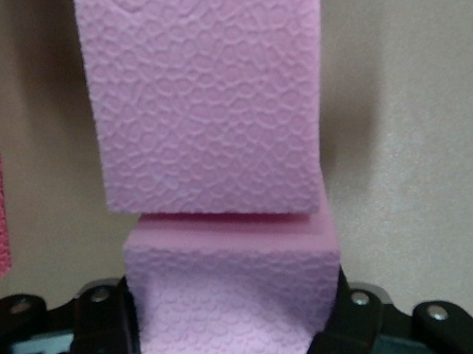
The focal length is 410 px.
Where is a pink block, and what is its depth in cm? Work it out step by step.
Pixel: (204, 70)
Opposite edges: (91, 104), (318, 95)
Apparent size = √((318 − 91)² + (104 − 95)²) = 227 px
Real size ≈ 5.9 cm
Distance = focal length × real size ÷ apparent size = 410 × 5.9 ÷ 227 = 10.7 cm
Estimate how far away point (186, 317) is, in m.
0.117
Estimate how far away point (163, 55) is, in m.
0.103
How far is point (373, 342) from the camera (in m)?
0.093
